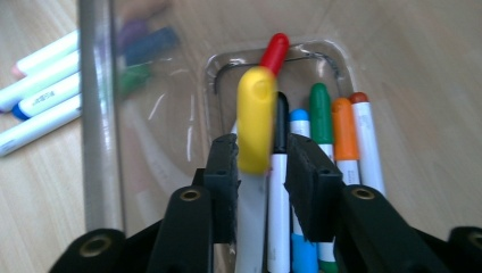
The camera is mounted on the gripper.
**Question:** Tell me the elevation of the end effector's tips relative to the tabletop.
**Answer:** The drop is 8.2 centimetres.

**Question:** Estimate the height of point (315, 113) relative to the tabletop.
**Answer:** It's 2.0 centimetres up.

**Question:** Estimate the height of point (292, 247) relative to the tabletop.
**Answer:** It's 1.6 centimetres up.

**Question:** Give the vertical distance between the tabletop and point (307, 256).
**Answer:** It's 1.8 centimetres up.

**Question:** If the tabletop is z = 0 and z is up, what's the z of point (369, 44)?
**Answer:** Its height is 0.0 centimetres.

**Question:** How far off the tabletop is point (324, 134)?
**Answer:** Its height is 2.1 centimetres.

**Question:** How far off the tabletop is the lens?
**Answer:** The camera is at 19.4 centimetres.

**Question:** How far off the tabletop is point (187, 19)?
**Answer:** It's 0.0 centimetres up.

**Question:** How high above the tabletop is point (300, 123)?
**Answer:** It's 1.9 centimetres up.

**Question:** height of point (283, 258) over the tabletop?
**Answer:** It's 2.1 centimetres up.

